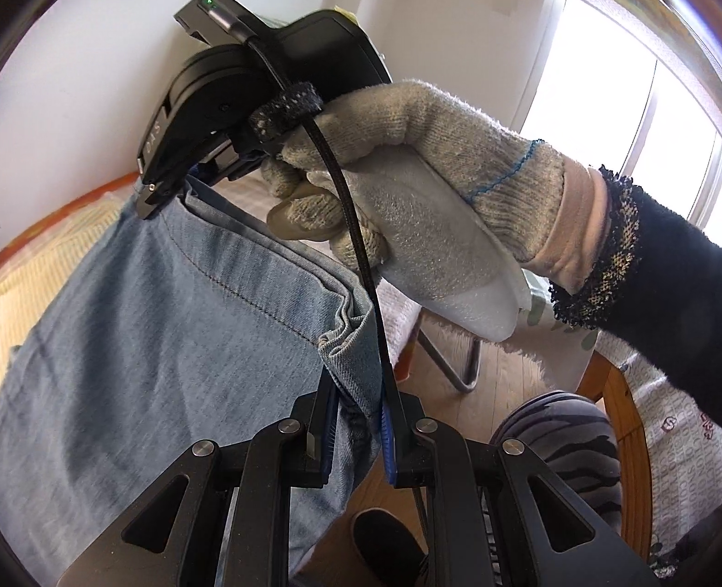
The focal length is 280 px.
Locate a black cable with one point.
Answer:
[350,223]

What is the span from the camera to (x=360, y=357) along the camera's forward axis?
0.09 m

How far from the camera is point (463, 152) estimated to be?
0.09 metres

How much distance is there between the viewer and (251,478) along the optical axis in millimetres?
52

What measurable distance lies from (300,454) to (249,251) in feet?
0.37

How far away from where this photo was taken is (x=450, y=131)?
0.09 metres

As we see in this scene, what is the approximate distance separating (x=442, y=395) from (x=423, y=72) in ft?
4.66

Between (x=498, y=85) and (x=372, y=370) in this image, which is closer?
(x=372, y=370)

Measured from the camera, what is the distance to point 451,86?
1059mm

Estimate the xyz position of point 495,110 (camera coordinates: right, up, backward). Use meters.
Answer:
(0.653, 0.887, -1.048)

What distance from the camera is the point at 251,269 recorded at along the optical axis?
0.482ft

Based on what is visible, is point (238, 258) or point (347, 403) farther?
point (238, 258)

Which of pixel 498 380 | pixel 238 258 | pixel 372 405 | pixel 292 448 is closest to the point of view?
pixel 292 448

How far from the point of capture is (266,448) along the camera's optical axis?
2.47 inches

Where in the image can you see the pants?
[147, 324]

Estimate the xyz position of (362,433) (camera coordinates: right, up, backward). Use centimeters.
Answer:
(0.1, -5.5, -10.3)

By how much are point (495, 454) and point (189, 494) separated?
79 millimetres

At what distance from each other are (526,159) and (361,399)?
0.11m

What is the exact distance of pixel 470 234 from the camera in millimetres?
111
